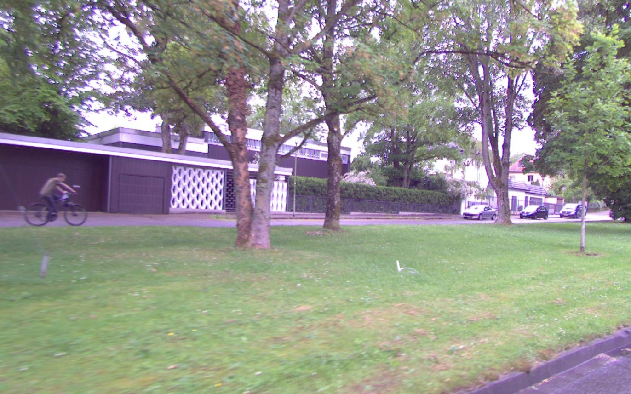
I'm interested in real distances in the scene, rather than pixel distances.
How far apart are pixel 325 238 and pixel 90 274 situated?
26.0 ft

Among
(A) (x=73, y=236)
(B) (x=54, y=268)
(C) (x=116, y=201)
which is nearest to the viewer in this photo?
(B) (x=54, y=268)

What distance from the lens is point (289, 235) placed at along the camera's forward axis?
46.3 ft

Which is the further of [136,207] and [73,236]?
[136,207]

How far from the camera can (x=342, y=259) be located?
29.9 ft

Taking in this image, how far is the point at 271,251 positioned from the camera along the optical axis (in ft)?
30.6

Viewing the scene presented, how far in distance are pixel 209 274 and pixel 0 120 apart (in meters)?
27.7

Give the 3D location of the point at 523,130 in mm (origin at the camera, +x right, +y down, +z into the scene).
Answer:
(13304, -4115, 28684)

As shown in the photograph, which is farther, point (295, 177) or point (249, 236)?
point (295, 177)

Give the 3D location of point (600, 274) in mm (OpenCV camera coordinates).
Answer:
(5588, 1462, 8616)

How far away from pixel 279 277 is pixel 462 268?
4046 mm

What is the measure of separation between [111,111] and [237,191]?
29889 mm

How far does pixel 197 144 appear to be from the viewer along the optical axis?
33846 mm

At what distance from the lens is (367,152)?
4607 centimetres

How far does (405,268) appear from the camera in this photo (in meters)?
8.44

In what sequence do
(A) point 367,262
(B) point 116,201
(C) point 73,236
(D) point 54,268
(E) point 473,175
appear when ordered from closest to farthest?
(D) point 54,268 < (A) point 367,262 < (C) point 73,236 < (B) point 116,201 < (E) point 473,175

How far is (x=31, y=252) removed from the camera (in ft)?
27.0

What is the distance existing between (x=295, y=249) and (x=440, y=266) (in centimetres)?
318

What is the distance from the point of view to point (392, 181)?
45.4 metres

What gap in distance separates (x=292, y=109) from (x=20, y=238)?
6258 mm

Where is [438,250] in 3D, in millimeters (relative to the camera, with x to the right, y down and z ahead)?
(3108, 1291, 11266)

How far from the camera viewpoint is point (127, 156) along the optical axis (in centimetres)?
2486

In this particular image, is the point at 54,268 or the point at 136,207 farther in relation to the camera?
the point at 136,207
